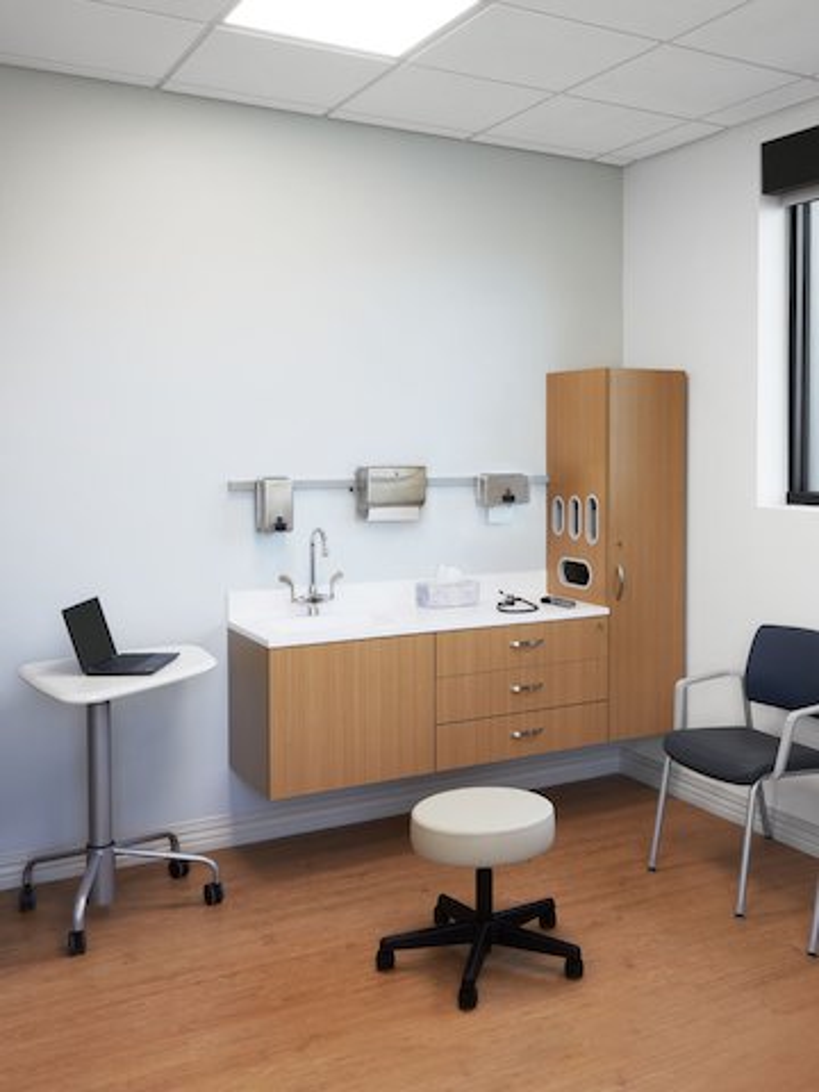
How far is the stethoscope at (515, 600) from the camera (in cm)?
414.1
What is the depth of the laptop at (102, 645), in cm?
333.8
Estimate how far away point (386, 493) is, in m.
4.05
